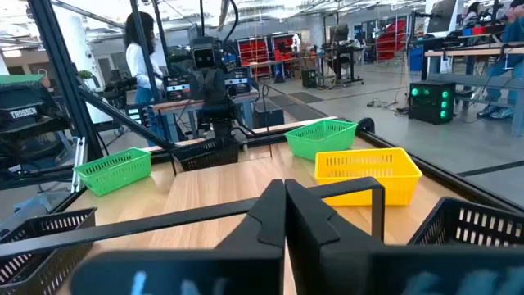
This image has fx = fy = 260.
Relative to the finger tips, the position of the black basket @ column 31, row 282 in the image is lower.
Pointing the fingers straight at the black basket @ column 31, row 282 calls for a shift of 28 cm to the left and 20 cm down.
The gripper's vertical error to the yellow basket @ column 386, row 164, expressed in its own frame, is 14 cm down.
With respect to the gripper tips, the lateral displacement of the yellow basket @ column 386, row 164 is 21 cm to the right.
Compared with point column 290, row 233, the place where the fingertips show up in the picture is higher.
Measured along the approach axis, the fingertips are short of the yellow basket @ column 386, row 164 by 34 cm.
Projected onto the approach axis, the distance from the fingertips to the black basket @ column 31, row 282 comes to 13 cm.
